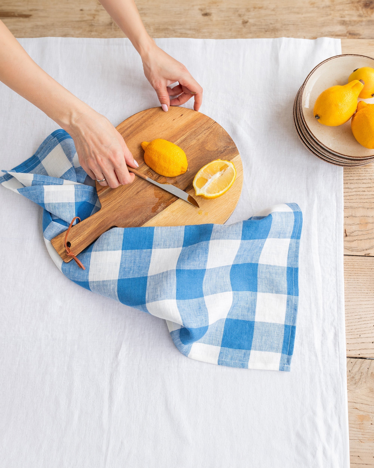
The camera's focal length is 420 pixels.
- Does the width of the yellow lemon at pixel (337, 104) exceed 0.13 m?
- No.
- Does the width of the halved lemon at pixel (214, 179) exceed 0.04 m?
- Yes.
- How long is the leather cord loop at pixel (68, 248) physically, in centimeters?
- Approximately 8.6 cm.
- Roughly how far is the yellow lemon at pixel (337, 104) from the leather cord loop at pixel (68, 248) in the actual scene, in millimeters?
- Approximately 516 mm.
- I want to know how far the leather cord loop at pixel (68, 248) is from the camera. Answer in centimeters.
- Approximately 72.1 cm.
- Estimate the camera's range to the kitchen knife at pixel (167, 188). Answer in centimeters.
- Approximately 73.0 cm.
